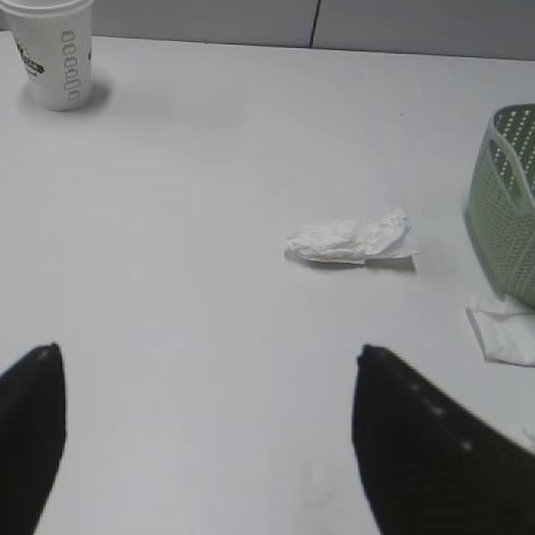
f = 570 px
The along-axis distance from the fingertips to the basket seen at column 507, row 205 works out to 30 centimetres.
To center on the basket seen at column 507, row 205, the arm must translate right.
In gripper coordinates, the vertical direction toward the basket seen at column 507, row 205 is down.
